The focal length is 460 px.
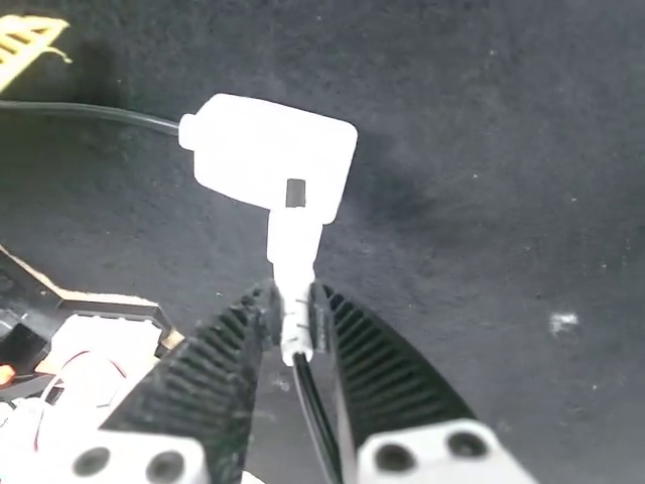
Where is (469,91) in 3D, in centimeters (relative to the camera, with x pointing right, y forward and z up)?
(4.4, 13.3, 4.2)

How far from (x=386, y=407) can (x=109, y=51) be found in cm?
13.8

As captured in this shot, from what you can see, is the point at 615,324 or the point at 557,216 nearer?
the point at 557,216

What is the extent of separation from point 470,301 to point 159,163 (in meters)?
0.132

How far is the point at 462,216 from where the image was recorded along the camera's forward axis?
6.28 inches

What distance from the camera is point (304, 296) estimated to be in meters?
0.135

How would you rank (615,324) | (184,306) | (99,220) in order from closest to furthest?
(615,324) → (99,220) → (184,306)

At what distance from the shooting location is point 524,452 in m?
0.241

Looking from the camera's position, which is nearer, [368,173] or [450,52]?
[450,52]

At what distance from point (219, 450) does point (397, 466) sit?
0.101 feet

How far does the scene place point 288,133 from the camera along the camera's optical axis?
14.3 cm

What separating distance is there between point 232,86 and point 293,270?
0.063 meters

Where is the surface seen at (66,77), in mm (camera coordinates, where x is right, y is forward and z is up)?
(-87, 159, 55)

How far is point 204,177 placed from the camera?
0.154m

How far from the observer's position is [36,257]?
224mm

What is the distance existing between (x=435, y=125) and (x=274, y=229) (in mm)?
59

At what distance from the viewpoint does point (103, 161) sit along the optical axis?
17.9 centimetres

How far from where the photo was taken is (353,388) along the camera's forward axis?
0.092 m

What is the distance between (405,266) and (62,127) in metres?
0.140

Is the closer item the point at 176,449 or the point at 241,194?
the point at 176,449

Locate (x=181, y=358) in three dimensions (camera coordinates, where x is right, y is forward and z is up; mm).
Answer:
(-29, 100, -27)

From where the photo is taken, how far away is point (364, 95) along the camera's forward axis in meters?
0.140

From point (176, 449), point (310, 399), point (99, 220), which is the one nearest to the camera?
point (176, 449)
